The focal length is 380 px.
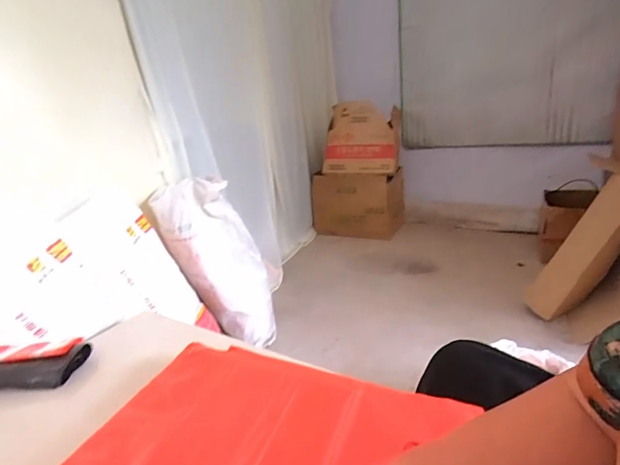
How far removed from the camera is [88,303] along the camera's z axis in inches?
37.77

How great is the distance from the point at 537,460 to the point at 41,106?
1.435m

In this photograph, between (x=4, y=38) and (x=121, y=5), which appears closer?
(x=4, y=38)

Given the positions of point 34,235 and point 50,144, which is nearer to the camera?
point 34,235

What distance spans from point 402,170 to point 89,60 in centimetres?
184.9

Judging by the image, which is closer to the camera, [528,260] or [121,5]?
[121,5]

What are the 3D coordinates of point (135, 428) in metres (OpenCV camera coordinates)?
(-0.238, 0.268, 0.517)

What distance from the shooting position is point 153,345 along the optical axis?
838 millimetres

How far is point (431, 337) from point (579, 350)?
0.499m

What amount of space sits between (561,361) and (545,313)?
622 mm

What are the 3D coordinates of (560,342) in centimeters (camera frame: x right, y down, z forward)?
(93.1, 41.0, 140.8)

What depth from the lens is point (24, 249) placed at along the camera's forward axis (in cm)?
84.6

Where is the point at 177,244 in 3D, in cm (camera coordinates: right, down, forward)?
(-47.1, 4.3, 134.6)

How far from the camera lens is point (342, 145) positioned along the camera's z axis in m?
2.331

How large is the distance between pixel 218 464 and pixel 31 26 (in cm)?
123.5

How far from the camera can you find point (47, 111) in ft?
3.847

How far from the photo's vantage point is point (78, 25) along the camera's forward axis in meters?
1.165

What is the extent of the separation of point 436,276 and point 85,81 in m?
1.884

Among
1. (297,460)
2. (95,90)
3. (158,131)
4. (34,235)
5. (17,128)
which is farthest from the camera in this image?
(158,131)

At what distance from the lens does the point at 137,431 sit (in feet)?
1.675

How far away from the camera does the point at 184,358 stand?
68.1 centimetres

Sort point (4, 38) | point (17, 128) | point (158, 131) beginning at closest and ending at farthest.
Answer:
point (4, 38) < point (17, 128) < point (158, 131)

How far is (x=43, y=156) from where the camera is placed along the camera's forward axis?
119.3cm
